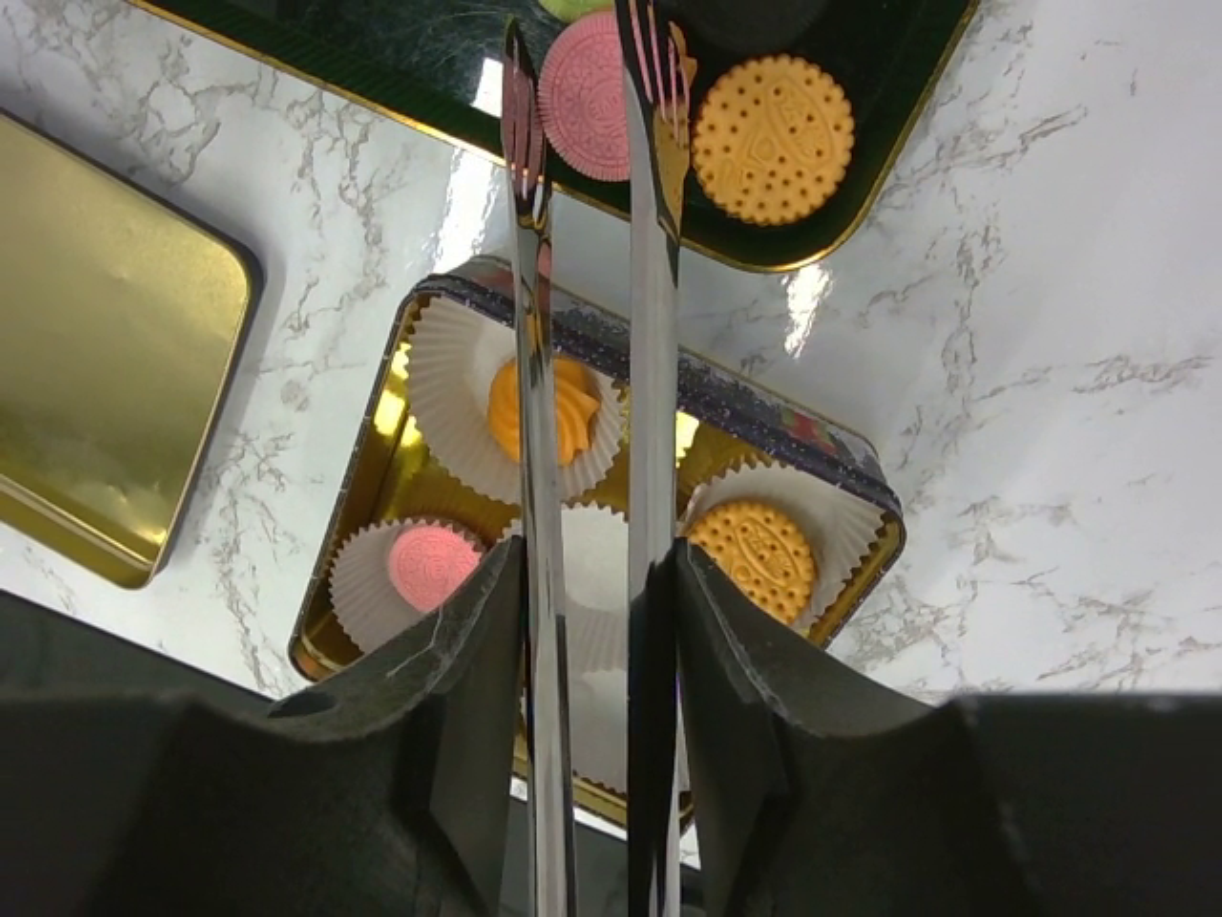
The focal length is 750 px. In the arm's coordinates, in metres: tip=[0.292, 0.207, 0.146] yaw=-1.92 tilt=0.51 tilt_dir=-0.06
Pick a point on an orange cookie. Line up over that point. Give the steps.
Orange cookie: pixel (774, 125)
Going straight down, the gripper lands at: (659, 382)
Offset right in the picture ≈ 0.034 m
Offset up in the picture ≈ 0.085 m
Picture right, in the arm's axes = (cos(yaw), sin(yaw)) = (cos(-1.92), sin(-1.92)) = (-0.342, -0.940)
Picture up, in the arm's axes = (-sin(yaw), cos(yaw)) = (0.940, -0.342)
Move = offset right × picture right + offset up × picture up = 0.034 × (-0.342, -0.940) + 0.085 × (0.940, -0.342) = (0.068, -0.061) m
Goal = tip + move = (0.292, 0.207) + (0.068, -0.061) = (0.360, 0.146) m
Length of the move = √(0.068² + (-0.061)²) = 0.091 m
Lined up before moving (within 0.02 m)? 0.091 ≥ 0.02, so no
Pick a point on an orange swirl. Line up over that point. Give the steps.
Orange swirl: pixel (579, 405)
Going straight down, the gripper lands at: (659, 382)
Offset right in the picture ≈ -0.026 m
Offset up in the picture ≈ -0.004 m
Picture right, in the arm's axes = (cos(yaw), sin(yaw)) = (cos(-1.92), sin(-1.92)) = (-0.342, -0.940)
Picture up, in the arm's axes = (-sin(yaw), cos(yaw)) = (0.940, -0.342)
Move = offset right × picture right + offset up × picture up = -0.026 × (-0.342, -0.940) + (-0.004) × (0.940, -0.342) = (0.005, 0.026) m
Goal = tip + move = (0.292, 0.207) + (0.005, 0.026) = (0.297, 0.233) m
Length of the move = √(0.005² + 0.026²) = 0.026 m
Lined up before moving (within 0.02 m)? 0.026 ≥ 0.02, so no
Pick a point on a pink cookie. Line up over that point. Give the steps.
Pink cookie: pixel (430, 562)
Going straight down, the gripper lands at: (659, 382)
Offset right in the picture ≈ -0.092 m
Offset up in the picture ≈ -0.077 m
Picture right, in the arm's axes = (cos(yaw), sin(yaw)) = (cos(-1.92), sin(-1.92)) = (-0.342, -0.940)
Picture up, in the arm's axes = (-sin(yaw), cos(yaw)) = (0.940, -0.342)
Move = offset right × picture right + offset up × picture up = -0.092 × (-0.342, -0.940) + (-0.077) × (0.940, -0.342) = (-0.041, 0.113) m
Goal = tip + move = (0.292, 0.207) + (-0.041, 0.113) = (0.251, 0.320) m
Length of the move = √((-0.041)² + 0.113²) = 0.120 m
Lined up before moving (within 0.02 m)? 0.120 ≥ 0.02, so no
